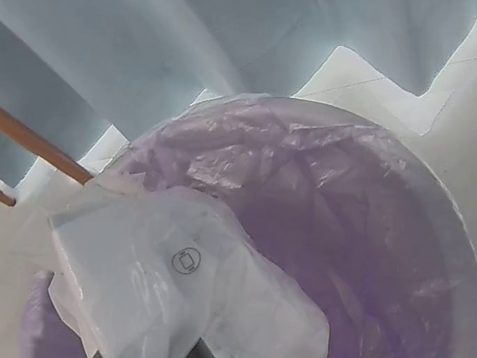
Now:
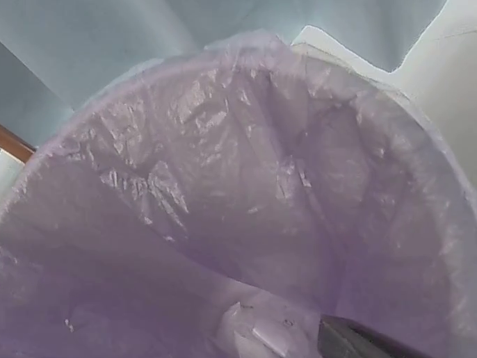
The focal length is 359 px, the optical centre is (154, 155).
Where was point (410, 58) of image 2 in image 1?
[438, 81]
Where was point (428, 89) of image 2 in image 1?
[454, 111]
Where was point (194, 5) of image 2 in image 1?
[231, 29]
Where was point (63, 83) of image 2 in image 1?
[102, 97]
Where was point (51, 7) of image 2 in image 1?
[92, 27]
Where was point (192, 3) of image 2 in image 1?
[230, 27]
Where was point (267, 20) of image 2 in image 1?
[300, 42]
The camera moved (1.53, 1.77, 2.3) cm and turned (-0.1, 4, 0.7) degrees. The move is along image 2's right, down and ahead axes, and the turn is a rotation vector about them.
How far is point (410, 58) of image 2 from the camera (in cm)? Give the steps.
Match in image 1: (438, 81)
Lens distortion: too large to triangulate
Estimated depth ≈ 37.7 cm
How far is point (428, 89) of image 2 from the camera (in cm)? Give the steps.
Match in image 1: (454, 111)
Lens distortion: too large to triangulate
Estimated depth ≈ 34.4 cm
